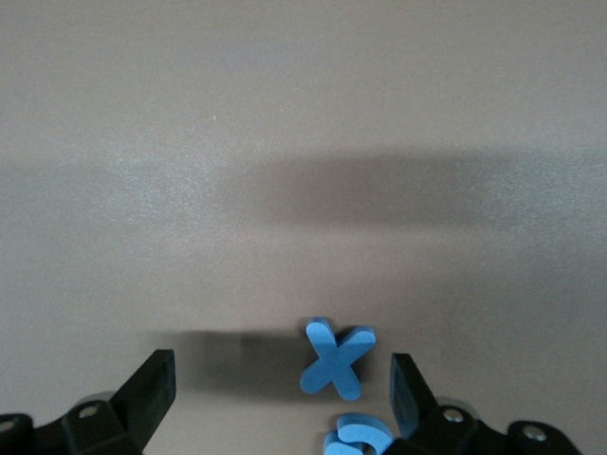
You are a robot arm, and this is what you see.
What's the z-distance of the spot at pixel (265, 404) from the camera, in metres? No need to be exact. 0.17 m
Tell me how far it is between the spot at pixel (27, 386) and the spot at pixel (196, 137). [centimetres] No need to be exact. 14 cm
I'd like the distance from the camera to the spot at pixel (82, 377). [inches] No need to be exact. 7 in
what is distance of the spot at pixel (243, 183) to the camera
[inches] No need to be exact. 6 in
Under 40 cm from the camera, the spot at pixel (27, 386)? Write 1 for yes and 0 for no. 1
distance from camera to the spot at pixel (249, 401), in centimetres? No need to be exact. 17 cm
